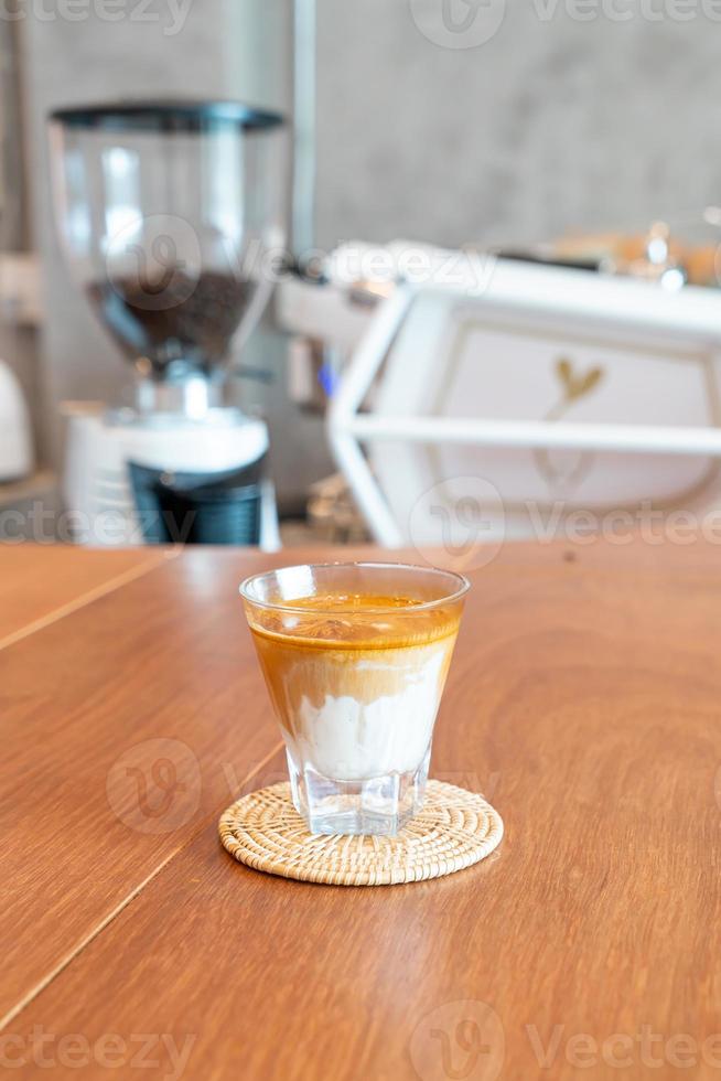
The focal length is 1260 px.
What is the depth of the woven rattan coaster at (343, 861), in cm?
40.7
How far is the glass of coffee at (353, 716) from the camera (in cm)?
40.3
